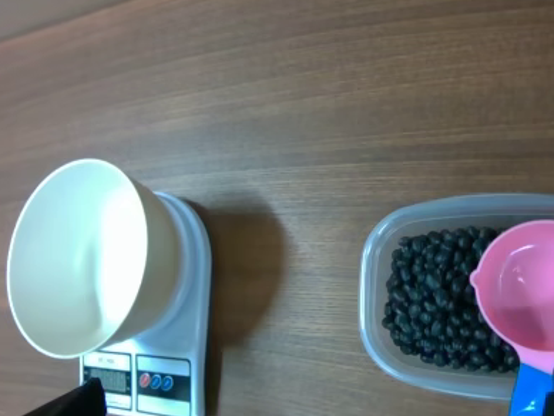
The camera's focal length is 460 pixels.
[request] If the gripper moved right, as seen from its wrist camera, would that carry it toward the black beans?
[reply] yes
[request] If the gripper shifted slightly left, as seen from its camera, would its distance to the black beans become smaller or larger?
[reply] larger
